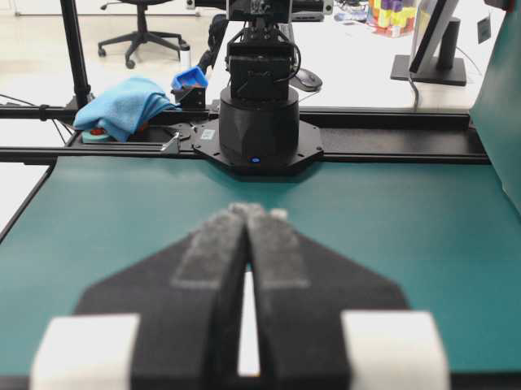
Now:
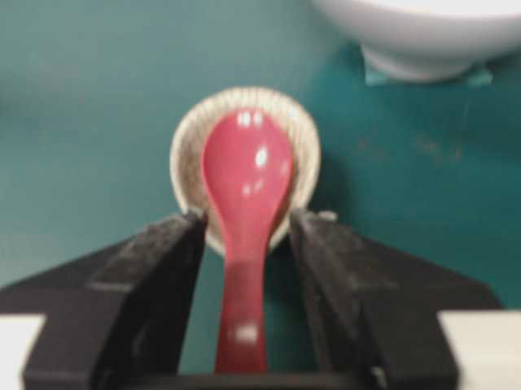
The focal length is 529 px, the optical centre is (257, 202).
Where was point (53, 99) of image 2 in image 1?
out of view
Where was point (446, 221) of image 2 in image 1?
out of view
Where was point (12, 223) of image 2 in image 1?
out of view
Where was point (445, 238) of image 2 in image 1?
out of view
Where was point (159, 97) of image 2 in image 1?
out of view
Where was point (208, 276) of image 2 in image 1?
out of view
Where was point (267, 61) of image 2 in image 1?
out of view
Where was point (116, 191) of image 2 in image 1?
out of view
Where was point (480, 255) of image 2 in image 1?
out of view
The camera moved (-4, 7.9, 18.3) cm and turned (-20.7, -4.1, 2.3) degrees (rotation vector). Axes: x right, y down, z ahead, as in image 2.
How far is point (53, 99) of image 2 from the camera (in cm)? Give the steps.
Match in image 1: out of view, so can't triangulate
Depth ≈ 28.8 cm
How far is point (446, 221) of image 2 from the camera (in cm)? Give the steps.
Match in image 1: out of view, so can't triangulate
Depth ≈ 22.5 cm
